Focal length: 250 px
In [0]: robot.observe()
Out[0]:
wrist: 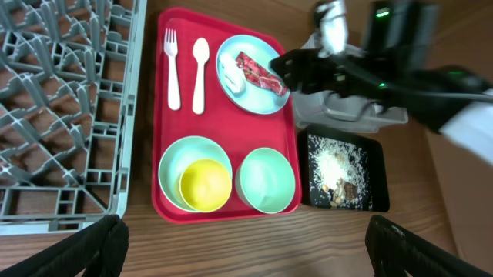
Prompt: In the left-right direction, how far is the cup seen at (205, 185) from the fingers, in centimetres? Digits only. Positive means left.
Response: +5.9

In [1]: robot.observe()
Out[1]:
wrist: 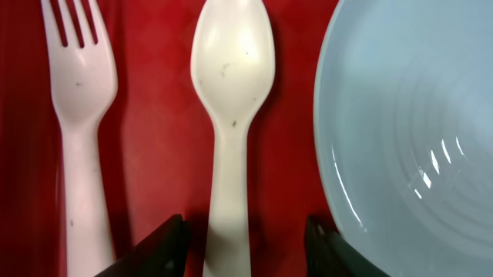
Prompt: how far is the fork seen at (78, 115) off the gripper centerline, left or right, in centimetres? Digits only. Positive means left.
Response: +6.4

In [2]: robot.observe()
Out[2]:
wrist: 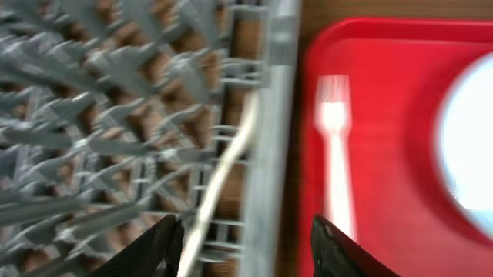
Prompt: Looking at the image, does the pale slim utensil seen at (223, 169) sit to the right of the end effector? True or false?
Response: false

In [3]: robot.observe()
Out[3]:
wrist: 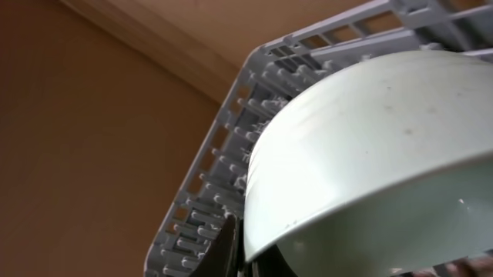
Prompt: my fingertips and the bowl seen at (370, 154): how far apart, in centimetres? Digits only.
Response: 5.6

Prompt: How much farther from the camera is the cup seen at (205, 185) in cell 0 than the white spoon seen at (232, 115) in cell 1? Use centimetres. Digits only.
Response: 25.9

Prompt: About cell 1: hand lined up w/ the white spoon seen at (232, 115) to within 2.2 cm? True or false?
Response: false

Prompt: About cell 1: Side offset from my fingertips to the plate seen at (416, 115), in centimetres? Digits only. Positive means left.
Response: -7.7

